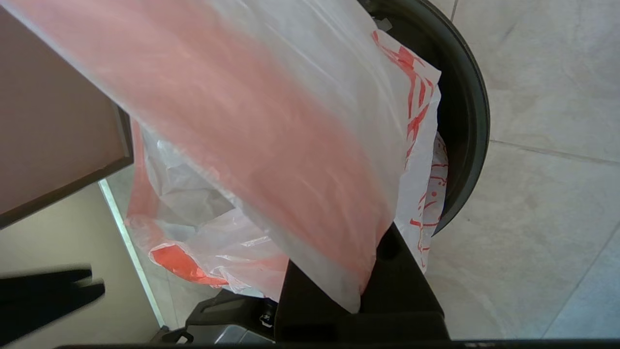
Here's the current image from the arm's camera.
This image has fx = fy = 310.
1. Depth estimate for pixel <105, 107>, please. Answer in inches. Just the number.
25.6
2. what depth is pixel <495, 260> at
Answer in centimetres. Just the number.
56.9
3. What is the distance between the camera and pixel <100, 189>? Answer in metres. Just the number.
0.873
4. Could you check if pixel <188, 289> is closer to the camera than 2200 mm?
yes
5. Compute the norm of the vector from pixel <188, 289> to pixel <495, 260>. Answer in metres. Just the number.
0.850
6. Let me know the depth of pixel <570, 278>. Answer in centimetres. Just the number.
53.5
